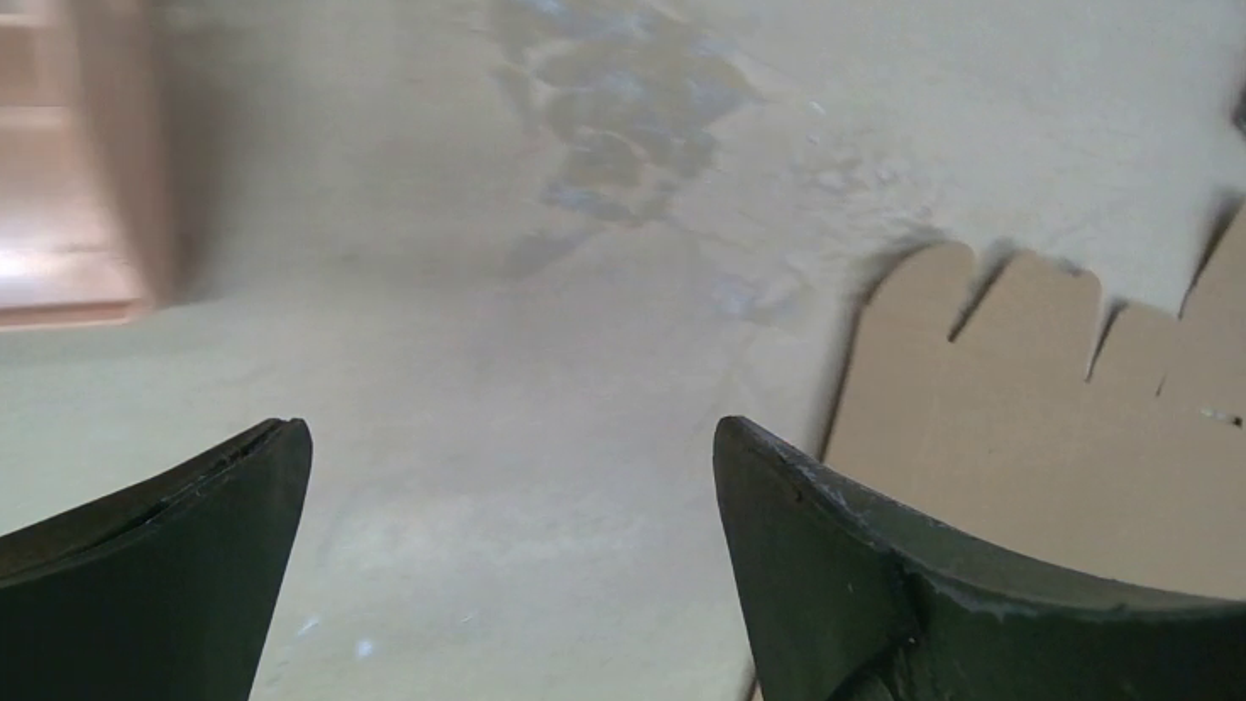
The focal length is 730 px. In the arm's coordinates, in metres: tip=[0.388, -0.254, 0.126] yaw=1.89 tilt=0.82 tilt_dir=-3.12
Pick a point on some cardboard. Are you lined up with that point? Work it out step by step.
Cardboard: pixel (1075, 458)
Where the gripper would land, going straight down: (430, 369)
Error right in the image ≈ 0.303 m
Error up in the image ≈ -0.054 m
Image right, in the arm's axes = (cos(yaw), sin(yaw)) = (cos(1.89), sin(1.89)) = (-0.314, 0.949)
Image up, in the arm's axes = (-sin(yaw), cos(yaw)) = (-0.949, -0.314)
Move = error right × image right + error up × image up = 0.303 × (-0.314, 0.949) + (-0.054) × (-0.949, -0.314) = (-0.044, 0.305) m
New position = tip + move = (0.388, -0.254) + (-0.044, 0.305) = (0.344, 0.051) m
Distance to move = √((-0.044)² + 0.305²) = 0.308 m
Lined up (within 0.02 m)? 0.308 ≥ 0.02, so no
